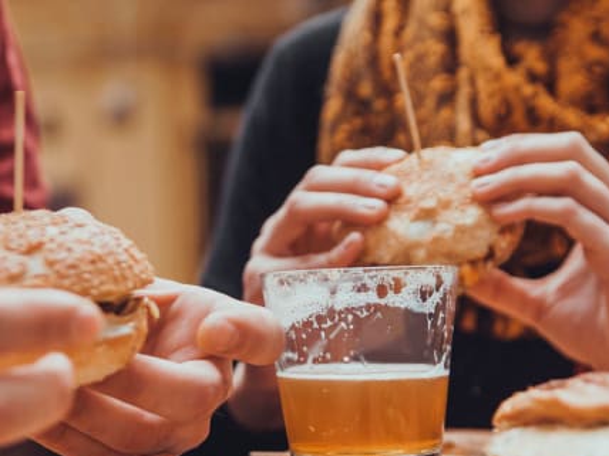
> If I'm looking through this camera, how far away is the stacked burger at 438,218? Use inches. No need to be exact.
32
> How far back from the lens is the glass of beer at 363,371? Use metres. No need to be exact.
0.73
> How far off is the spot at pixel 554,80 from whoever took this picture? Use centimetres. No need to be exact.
100
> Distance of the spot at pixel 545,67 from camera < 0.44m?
no
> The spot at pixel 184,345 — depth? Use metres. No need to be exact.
0.71
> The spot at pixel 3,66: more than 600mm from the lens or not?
yes
